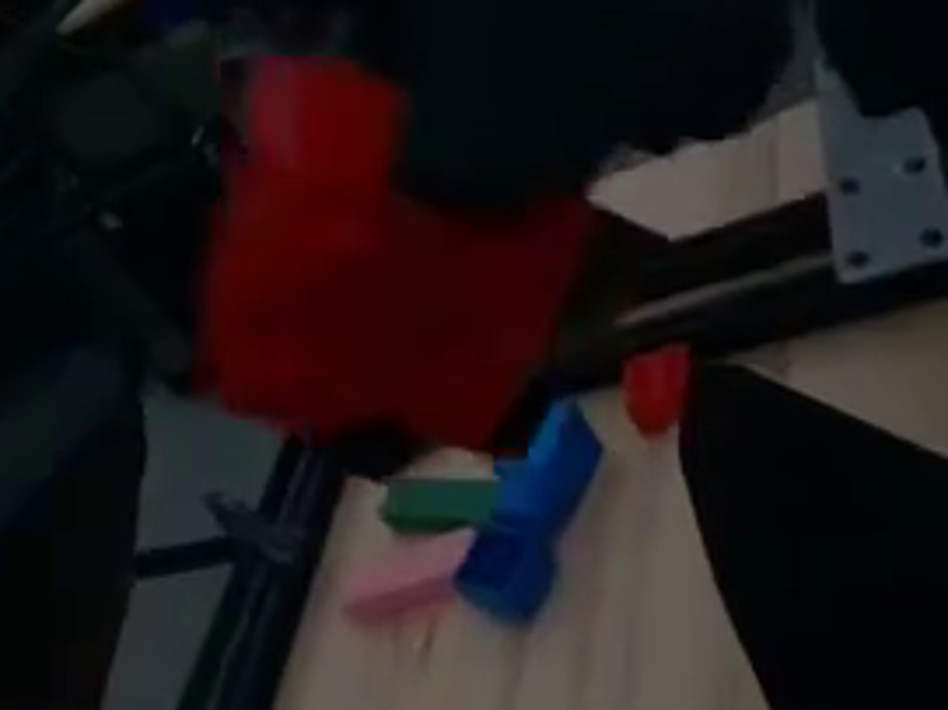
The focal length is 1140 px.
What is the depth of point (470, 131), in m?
0.104
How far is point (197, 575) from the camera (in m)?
2.170
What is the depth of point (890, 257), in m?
0.480
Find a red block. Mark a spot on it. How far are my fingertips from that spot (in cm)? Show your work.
Where the fingertips would meet: pixel (444, 417), depth ~ 11.0 cm
Red block: pixel (351, 264), depth ~ 10.5 cm
Ahead = object depth - fingertip depth = 10.5 - 11.0 = -0.5 cm
Right of the fingertips ~ -0.9 cm
Down from the fingertips ~ -1.5 cm
Straight-line distance = sqrt(ahead**2 + right**2 + down**2) = sqrt((-0.5)**2 + (-0.9)**2 + (-1.5)**2) = 1.8 cm
